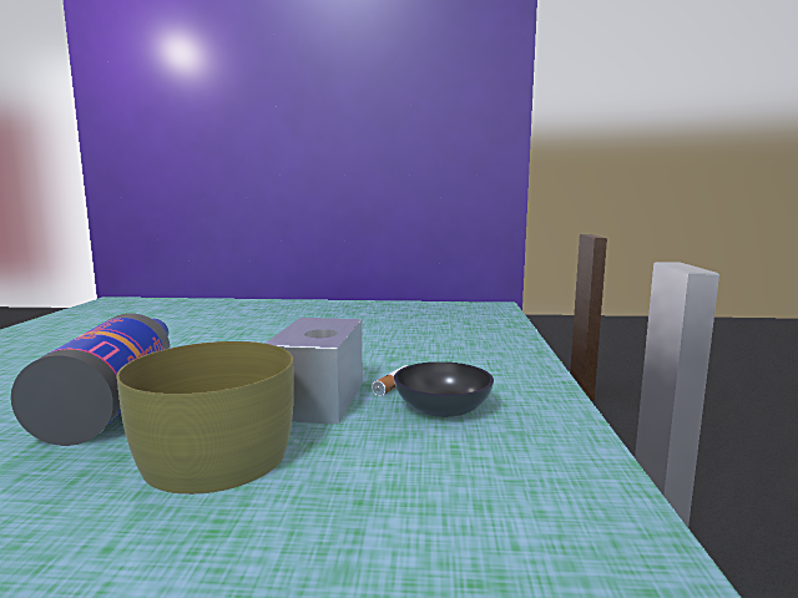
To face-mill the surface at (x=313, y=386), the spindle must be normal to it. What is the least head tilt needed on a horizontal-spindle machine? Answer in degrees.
0

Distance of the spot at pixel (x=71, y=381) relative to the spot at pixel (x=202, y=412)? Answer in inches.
5.4

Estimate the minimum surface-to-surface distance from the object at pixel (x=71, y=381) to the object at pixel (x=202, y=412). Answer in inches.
1.0

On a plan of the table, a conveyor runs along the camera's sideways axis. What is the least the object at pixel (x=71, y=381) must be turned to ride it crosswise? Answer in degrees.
6

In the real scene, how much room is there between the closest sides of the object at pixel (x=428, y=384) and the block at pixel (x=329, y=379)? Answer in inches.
1.5

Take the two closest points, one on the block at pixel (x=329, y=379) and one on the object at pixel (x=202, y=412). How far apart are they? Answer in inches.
0.3

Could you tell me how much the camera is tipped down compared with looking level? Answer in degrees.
11

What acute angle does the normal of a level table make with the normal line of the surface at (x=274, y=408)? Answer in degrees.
88

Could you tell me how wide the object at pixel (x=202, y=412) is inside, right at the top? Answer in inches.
4.2

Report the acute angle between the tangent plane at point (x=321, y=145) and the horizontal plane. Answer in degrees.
90

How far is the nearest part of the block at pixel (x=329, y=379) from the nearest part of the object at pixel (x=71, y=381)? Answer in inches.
4.0

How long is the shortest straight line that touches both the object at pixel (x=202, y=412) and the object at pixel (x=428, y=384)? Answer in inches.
3.5

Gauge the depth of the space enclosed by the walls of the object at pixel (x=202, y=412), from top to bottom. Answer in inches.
2.4

